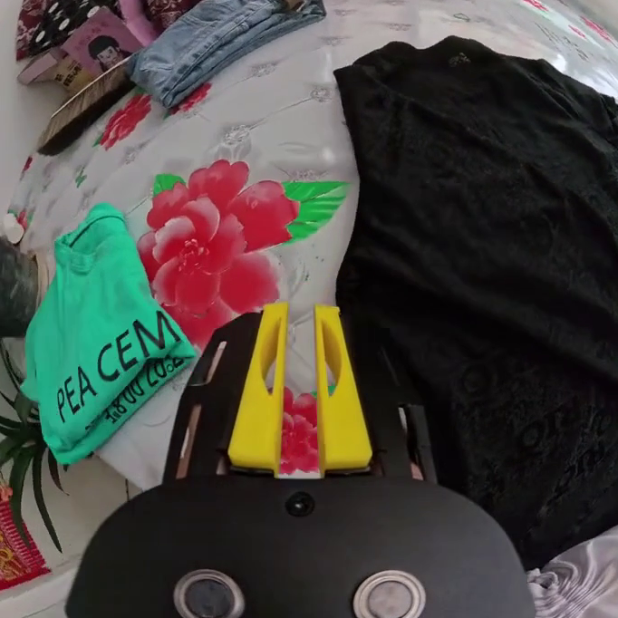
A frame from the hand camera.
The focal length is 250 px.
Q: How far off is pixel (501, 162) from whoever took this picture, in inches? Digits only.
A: 7.8
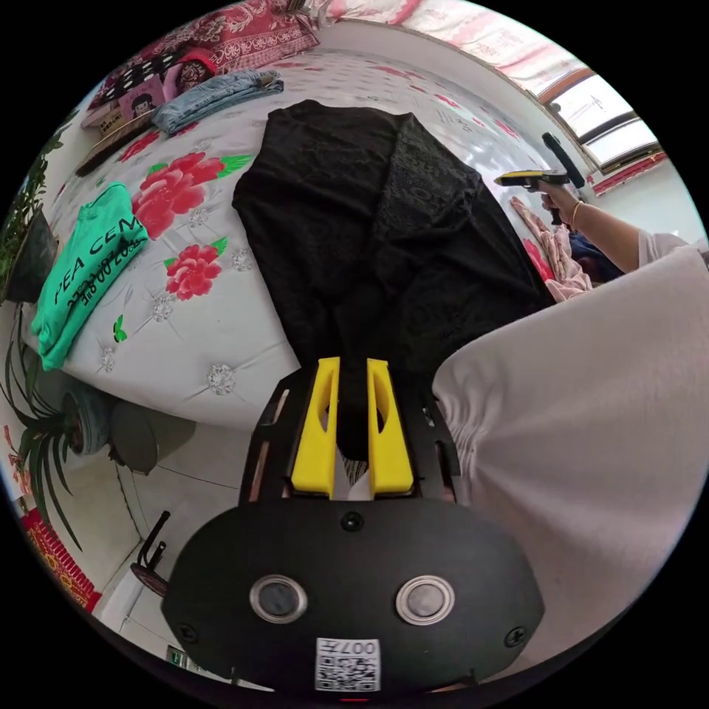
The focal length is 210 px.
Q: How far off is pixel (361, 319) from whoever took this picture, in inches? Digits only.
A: 10.0
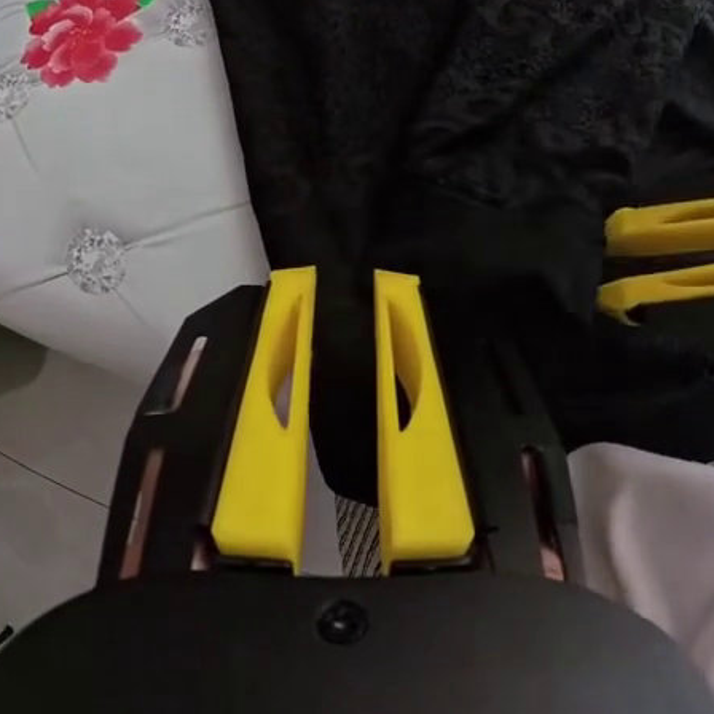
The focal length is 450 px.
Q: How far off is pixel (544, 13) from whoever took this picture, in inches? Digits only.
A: 8.8
